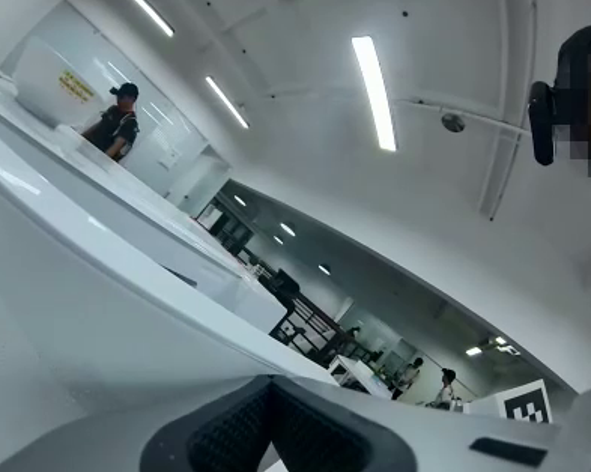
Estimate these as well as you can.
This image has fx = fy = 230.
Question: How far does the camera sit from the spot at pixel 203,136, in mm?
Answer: 4846 mm

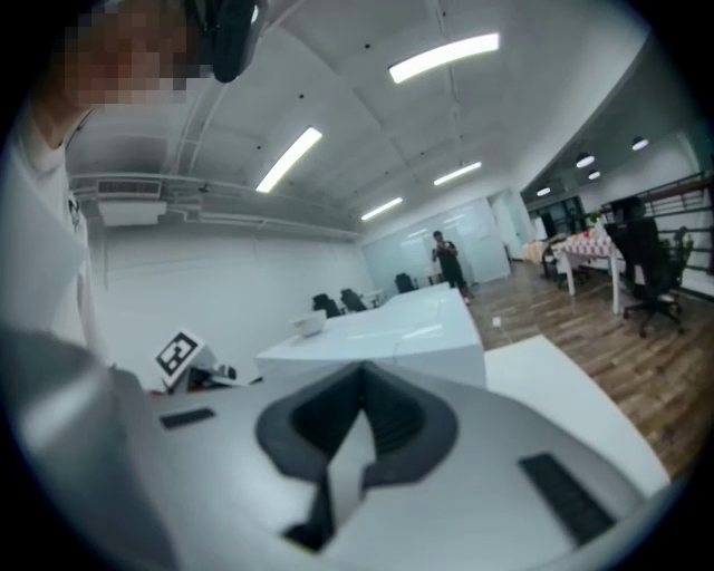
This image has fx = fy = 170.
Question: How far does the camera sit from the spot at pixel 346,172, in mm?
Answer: 3725 mm

